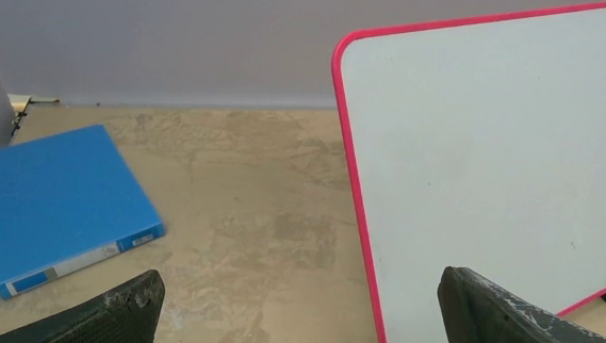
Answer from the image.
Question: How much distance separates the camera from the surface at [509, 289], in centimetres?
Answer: Somewhere near 40.6 cm.

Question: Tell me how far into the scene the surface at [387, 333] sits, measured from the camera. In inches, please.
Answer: Maybe 14.1 in.

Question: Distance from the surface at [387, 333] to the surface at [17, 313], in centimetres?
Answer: Best guess: 34.2 cm.

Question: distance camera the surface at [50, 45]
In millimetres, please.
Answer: The camera is 640 mm from the surface at [50, 45].

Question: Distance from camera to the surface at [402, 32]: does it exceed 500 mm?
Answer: No

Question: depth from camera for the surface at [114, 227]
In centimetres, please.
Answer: About 49.5 cm.

